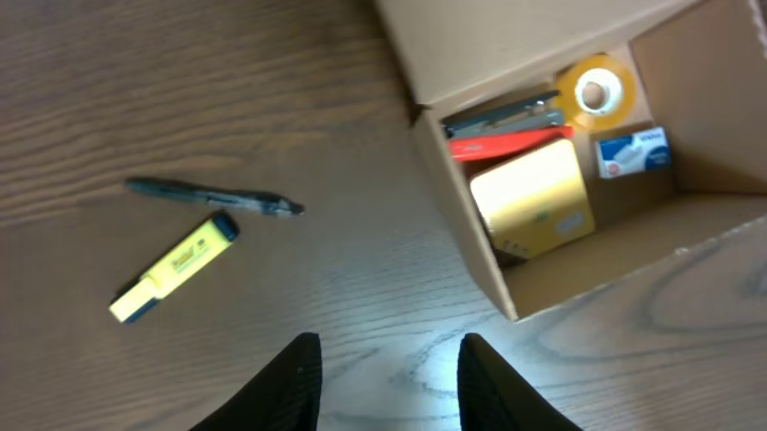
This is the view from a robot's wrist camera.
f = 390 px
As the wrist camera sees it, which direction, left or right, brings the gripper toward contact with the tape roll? right
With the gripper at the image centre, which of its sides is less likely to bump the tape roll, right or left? left
